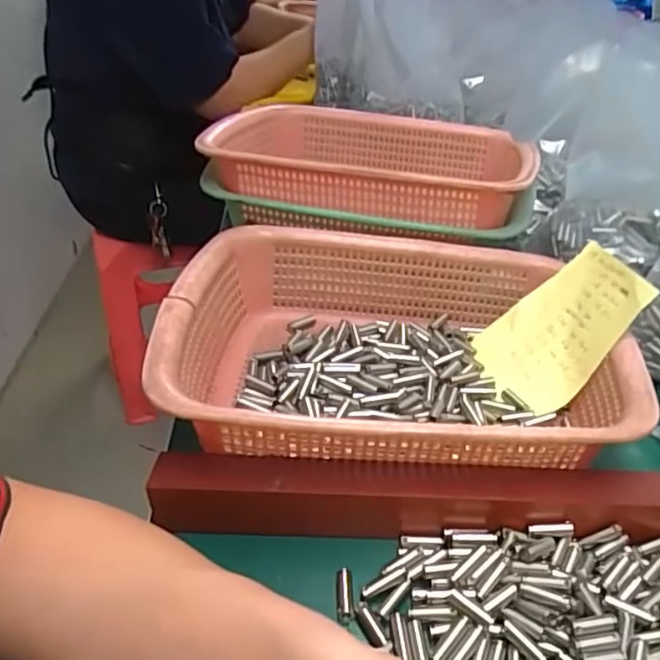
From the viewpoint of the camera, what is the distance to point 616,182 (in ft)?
1.62

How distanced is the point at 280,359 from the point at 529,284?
21.1 cm

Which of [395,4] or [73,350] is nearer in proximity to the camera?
[395,4]

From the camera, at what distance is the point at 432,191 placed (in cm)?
47.3

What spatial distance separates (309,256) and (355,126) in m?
0.25

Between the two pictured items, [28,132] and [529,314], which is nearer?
[529,314]

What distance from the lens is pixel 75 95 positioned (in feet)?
3.59

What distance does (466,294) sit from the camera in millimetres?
487

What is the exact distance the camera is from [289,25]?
1246 millimetres

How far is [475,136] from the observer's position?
630 mm

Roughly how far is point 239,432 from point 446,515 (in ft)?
0.41

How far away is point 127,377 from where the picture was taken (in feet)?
4.68

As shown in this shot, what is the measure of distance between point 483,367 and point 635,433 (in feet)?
0.50

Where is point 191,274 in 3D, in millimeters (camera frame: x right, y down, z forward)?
(-87, -35, 405)

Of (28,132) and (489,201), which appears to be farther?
(28,132)

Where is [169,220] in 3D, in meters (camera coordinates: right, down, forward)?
(-0.294, -0.205, 1.182)

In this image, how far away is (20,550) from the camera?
0.27 m

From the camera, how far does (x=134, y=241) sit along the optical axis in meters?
1.27

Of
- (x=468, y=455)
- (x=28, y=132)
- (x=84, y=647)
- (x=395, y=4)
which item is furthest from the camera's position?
(x=28, y=132)

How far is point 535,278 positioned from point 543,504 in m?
0.22

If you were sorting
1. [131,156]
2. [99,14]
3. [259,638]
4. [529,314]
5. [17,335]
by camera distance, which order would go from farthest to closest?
1. [17,335]
2. [131,156]
3. [99,14]
4. [529,314]
5. [259,638]

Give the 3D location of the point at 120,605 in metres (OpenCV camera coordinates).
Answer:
(-0.082, 0.111, 0.248)

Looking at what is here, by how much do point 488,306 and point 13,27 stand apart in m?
1.02
